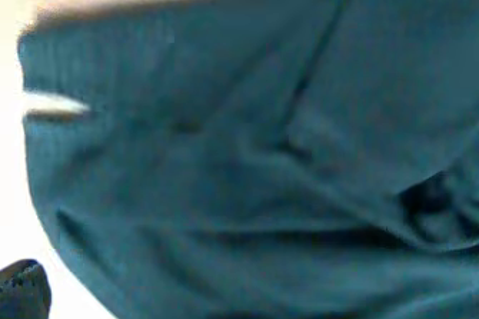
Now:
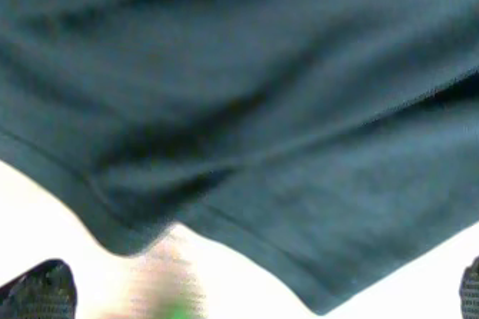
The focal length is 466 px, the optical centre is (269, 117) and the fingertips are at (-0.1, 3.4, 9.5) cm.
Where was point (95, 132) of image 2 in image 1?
[202, 310]
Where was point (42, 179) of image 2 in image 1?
out of view
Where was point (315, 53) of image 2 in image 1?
[400, 298]
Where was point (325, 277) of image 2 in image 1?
out of view
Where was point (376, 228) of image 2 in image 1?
out of view
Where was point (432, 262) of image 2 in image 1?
out of view
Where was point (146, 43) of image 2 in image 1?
[275, 263]
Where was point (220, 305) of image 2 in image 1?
out of view
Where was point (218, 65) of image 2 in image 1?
[325, 289]
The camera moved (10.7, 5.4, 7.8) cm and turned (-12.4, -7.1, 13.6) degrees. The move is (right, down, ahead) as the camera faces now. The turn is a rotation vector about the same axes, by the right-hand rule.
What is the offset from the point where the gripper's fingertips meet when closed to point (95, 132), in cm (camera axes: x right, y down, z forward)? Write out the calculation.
In image 1: (202, 310)
Lens distortion: small
Without the rotation = (202, 310) rotated by (12.4, 7.1, -13.6) degrees = (295, 203)
Disparity in x = 295 − 95 = 200 px
Pixels from centre = 295 − 269 = 26 px
Depth = (focal length × move right − pixels from centre × move ahead) / disparity = (466 × 10.7 − 26 × 7.8) / 200 = (4986.2 − 202.8) / 200 = 4783.4 / 200 = 23.9 cm
Right of the camera = (x − centre x) × depth / focal length = (95 − 269) × 23.9 / 466 = -8.9 cm
Down from the camera = (y − centre y) × depth / focal length = (132 − 117) × 23.9 / 466 = 0.8 cm
Offset = (right, down, depth) − fingertips = (-8.9, 0.8, 23.9) − (-0.1, 3.4, 9.5) = (-8.8, -2.6, 14.4) cm
Between the fingers? no
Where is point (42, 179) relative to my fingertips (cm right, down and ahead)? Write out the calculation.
In image 1: out of view, so can't triangulate
Depth ≈ 24.4 cm
Right of the camera = (x − centre x) × depth / focal length = (42 − 269) × 24.4 / 466 = -11.9 cm
Down from the camera = (y − centre y) × depth / focal length = (179 − 117) × 24.4 / 466 = 3.2 cm
Offset = (right, down, depth) − fingertips = (-11.9, 3.2, 24.4) − (-0.1, 3.4, 9.5) = (-11.8, -0.2, 14.9) cm
Between the fingers? no
